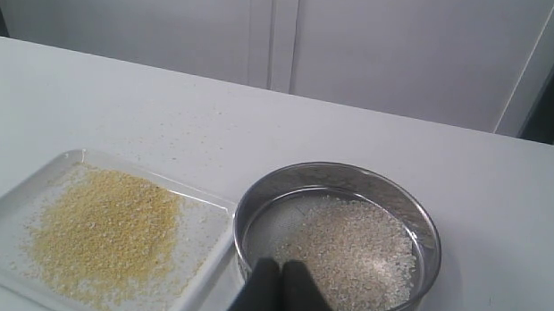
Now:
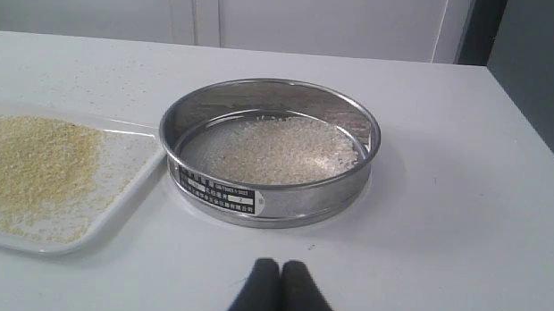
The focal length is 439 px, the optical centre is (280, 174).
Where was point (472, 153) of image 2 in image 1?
[532, 269]
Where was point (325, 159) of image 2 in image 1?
[383, 262]
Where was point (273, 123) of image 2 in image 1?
[337, 207]
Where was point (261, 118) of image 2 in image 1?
[326, 198]
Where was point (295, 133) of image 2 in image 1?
[357, 223]
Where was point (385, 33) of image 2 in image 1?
[464, 68]
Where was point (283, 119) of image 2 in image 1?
[347, 202]
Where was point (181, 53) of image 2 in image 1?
[258, 99]
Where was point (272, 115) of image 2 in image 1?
[337, 196]
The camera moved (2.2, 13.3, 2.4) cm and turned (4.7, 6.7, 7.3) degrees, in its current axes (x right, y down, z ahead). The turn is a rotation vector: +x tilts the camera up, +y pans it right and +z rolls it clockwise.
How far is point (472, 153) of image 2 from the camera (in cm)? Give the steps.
Same point in image 1: (532, 269)
Lens distortion: small
Without the rotation = (532, 269) rotated by (-4.7, -6.7, -7.3) degrees = (483, 272)
Disparity in y = 272 - 153 = 119 px
Pixels from centre = 272 - 174 = 98 px
Depth = (focal length * move down - pixels from centre * move ahead) / disparity = (439 * 13.3 - 98 * 2.4) / 119 = (5838.7 - 235.2) / 119 = 5603.5 / 119 = 47.1 cm
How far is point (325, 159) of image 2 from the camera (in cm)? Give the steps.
Same point in image 1: (383, 262)
Lens distortion: small
Without the rotation = (383, 262) rotated by (-4.7, -6.7, -7.3) degrees = (344, 287)
Disparity in y = 287 - 159 = 128 px
Pixels from centre = 287 - 174 = 113 px
Depth = (focal length * move down - pixels from centre * move ahead) / disparity = (439 * 13.3 - 113 * 2.4) / 128 = (5838.7 - 271.2) / 128 = 5567.5 / 128 = 43.5 cm
